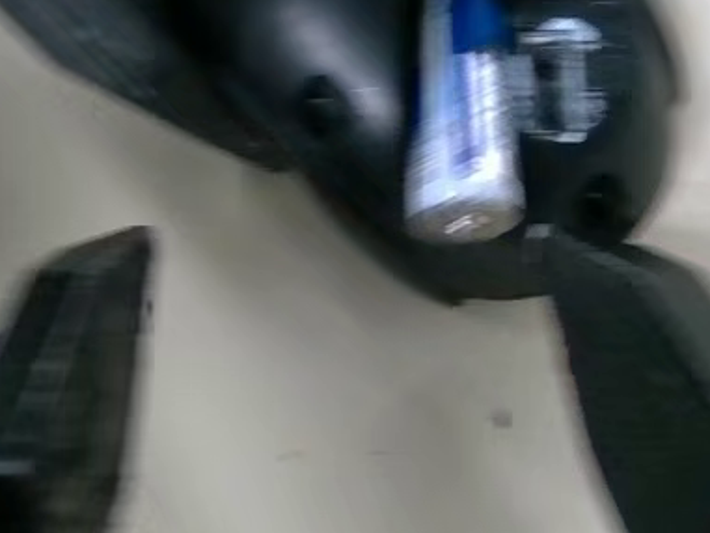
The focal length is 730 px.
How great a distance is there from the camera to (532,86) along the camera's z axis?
103mm

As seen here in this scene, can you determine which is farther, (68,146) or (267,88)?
(68,146)

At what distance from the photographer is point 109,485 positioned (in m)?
0.076

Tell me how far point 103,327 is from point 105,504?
0.018m

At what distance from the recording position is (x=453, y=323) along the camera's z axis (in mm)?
124

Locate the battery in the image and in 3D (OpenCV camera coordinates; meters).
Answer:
(464, 135), at (0.015, -0.018, 0.098)

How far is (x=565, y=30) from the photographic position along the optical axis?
104 mm

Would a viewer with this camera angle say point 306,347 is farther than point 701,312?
Yes

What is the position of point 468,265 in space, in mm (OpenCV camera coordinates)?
(16, 0, 110)

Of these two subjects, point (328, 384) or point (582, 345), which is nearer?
point (582, 345)

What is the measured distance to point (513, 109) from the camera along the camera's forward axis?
102 millimetres

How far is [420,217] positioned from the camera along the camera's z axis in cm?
10.1

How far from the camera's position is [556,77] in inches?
4.06

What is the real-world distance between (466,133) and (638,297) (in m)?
0.032

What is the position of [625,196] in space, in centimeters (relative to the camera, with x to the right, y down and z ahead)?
(3.8, -1.0, 10.6)

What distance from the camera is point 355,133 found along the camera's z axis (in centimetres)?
10.3

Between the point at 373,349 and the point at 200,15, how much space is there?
61 millimetres

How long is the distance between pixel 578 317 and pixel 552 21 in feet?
0.136
